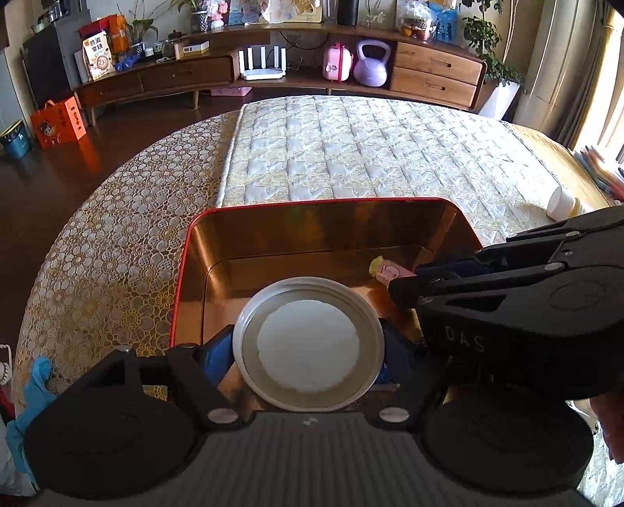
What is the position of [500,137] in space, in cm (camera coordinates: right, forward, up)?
(34.3, 40.8, 22.0)

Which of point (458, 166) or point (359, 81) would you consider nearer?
point (458, 166)

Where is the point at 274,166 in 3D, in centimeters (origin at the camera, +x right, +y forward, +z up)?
(-3.7, 30.5, 10.1)

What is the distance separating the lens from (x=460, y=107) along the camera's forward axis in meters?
1.317

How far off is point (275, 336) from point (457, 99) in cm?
169.6

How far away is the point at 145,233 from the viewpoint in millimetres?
249

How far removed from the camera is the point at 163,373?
0.266 feet

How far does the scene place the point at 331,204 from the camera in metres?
0.181

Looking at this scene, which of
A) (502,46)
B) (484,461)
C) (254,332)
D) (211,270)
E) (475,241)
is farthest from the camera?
(502,46)

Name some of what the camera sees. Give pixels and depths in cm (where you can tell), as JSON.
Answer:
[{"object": "white cup", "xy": [560, 203]}, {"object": "low wooden cabinet", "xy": [432, 75], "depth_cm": 120.5}, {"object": "round white lid", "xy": [307, 342], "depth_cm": 13.9}, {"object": "tube", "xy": [388, 272]}, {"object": "lace cover", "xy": [117, 249]}]

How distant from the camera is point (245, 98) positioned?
1.539 m

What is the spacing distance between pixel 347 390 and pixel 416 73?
1594 millimetres

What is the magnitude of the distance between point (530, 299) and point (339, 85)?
61.73 inches

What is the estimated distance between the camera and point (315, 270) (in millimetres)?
215

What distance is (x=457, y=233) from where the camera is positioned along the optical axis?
0.186 meters

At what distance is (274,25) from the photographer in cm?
117.5

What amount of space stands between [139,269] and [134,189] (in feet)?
0.410

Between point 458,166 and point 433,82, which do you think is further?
point 433,82
